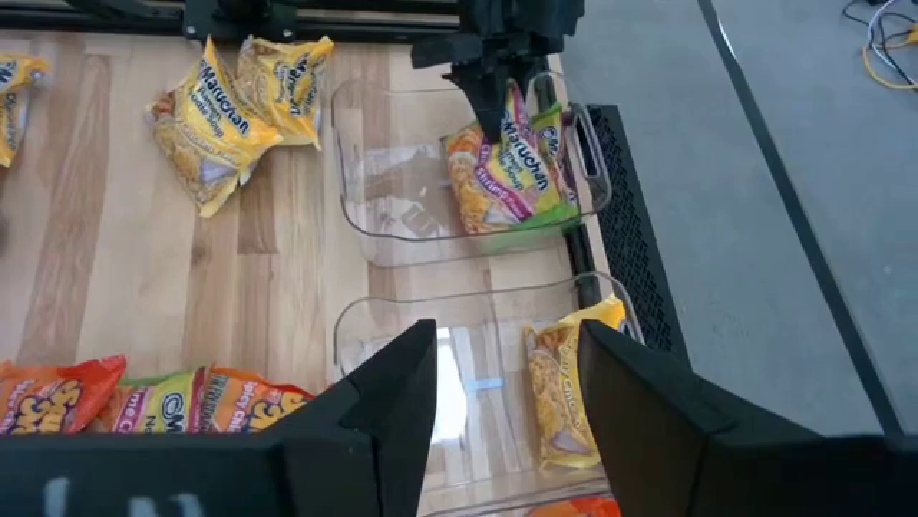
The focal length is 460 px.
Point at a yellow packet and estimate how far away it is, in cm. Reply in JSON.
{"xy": [278, 69], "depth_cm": 49.5}
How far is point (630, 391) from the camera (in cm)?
7.7
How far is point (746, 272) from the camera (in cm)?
151.1
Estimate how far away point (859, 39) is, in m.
2.038
